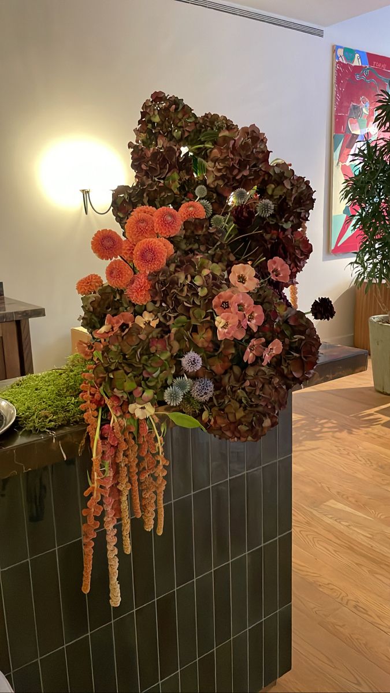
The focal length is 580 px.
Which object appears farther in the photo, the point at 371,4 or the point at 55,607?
the point at 371,4

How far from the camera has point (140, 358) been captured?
958mm

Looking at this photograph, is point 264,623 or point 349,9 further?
point 349,9

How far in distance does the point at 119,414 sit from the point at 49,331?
313cm

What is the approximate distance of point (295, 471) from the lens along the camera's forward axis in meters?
3.12

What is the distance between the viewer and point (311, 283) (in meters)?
5.48

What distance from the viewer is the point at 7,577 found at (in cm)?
116

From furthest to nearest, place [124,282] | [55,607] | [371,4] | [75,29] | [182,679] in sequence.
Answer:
[371,4]
[75,29]
[182,679]
[55,607]
[124,282]

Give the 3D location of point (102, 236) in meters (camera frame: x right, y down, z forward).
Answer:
(-0.16, -0.19, 1.01)

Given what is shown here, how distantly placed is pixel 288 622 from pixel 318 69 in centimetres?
476

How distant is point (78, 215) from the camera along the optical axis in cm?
397

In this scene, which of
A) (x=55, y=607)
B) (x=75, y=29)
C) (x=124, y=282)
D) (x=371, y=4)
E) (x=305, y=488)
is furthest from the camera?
(x=371, y=4)

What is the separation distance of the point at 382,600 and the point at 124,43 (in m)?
3.70

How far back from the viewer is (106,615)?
1314 mm

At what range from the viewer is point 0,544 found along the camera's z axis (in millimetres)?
1137

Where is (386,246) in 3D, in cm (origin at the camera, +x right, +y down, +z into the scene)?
(138, -72, 418)

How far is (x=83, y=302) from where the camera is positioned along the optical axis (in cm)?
107

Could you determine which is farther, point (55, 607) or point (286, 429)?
point (286, 429)

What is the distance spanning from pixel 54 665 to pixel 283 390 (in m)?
0.81

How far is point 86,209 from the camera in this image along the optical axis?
13.0 feet

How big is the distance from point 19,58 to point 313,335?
3.33 metres

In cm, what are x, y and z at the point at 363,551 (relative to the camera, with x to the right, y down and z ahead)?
(69, 84, 238)

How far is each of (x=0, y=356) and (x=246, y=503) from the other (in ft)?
5.93
